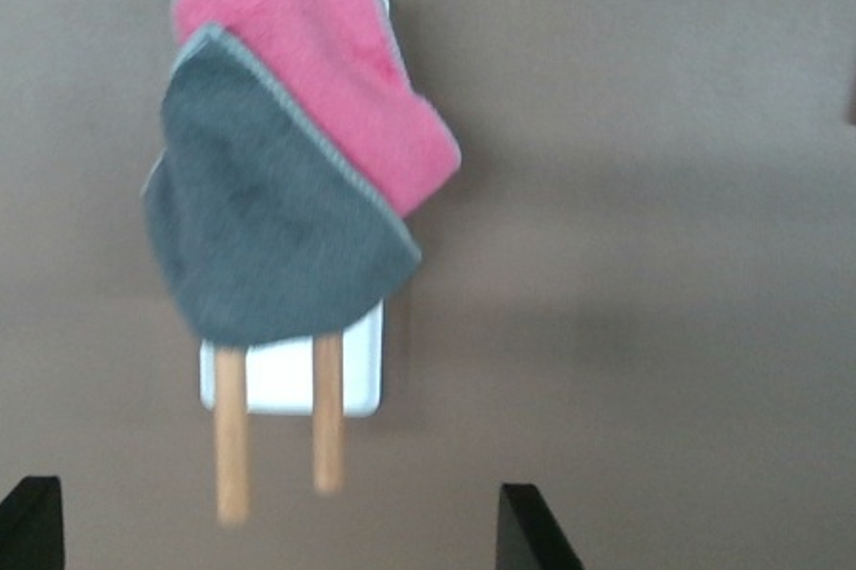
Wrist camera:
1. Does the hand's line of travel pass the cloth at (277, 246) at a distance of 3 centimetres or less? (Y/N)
N
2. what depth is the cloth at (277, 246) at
It's 29.5 centimetres away.
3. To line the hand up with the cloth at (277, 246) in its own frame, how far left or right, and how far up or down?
Move 1.0 centimetres to the left and 4.8 centimetres up.
